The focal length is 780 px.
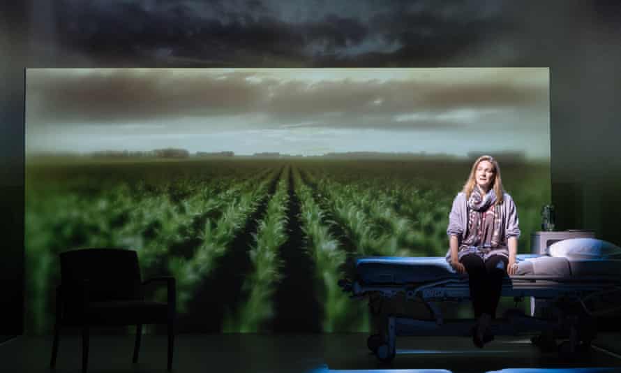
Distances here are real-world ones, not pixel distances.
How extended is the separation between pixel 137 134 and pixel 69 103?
67cm

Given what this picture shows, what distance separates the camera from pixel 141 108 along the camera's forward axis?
6992 millimetres

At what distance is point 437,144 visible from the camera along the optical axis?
700 centimetres

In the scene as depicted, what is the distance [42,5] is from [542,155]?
15.2 ft

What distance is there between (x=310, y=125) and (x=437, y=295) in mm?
2344

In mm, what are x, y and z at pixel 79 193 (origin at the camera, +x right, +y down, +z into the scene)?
(-2050, 65, 6934)

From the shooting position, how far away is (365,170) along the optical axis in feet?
22.9

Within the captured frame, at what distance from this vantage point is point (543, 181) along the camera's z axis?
6.95 m

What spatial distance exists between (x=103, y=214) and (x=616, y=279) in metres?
4.23

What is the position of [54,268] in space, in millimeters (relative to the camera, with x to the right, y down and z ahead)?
(-2247, 719, 6855)

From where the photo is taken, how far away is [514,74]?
22.9ft

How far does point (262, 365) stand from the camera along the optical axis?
5172 millimetres

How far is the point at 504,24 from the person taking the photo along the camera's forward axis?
276 inches

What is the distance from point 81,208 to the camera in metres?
6.91

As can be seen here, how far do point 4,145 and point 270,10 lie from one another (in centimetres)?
262

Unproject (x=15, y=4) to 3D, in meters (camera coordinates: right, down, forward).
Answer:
(-2.61, -1.61, 6.92)

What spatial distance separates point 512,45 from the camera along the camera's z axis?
7.02 m

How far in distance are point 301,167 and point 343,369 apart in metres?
2.36
